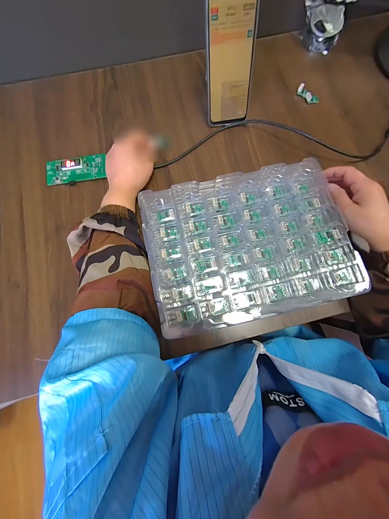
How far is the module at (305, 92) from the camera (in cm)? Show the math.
Endpoints: (300, 84), (317, 103)
True size ~ 5.2 cm
Size in pixels = sqrt((317 - 300)**2 + (103 - 84)**2) = 25 px
Focal length ~ 200 px
Depth = focal length * true size / size in pixels = 200 * 5.2 / 25 = 41.6 cm
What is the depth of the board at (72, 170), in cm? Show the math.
Endpoints: (45, 174), (105, 165)
True size ~ 10.7 cm
Size in pixels = sqrt((105 - 45)**2 + (174 - 165)**2) = 61 px
Depth = focal length * true size / size in pixels = 200 * 10.7 / 61 = 35.1 cm
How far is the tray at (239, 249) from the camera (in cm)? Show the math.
Endpoints: (149, 268), (347, 227)
True size ~ 29.8 cm
Size in pixels = sqrt((347 - 149)**2 + (268 - 227)**2) = 202 px
Depth = focal length * true size / size in pixels = 200 * 29.8 / 202 = 29.5 cm
